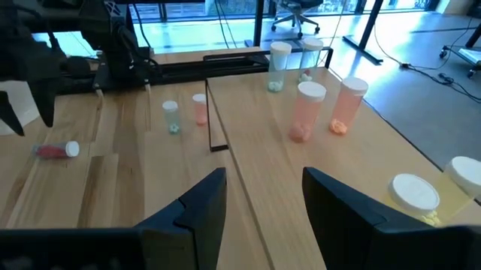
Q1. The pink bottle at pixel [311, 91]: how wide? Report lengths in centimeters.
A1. It's about 2.4 cm across.

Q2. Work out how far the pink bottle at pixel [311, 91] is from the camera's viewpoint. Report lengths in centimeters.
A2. 22.9 cm or so.

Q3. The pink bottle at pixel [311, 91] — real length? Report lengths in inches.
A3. Somewhere around 2.5 in.

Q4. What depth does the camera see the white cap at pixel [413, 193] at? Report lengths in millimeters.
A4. Its depth is about 146 mm.

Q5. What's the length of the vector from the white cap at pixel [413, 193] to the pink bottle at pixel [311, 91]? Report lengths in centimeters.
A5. Roughly 12.0 cm in a straight line.

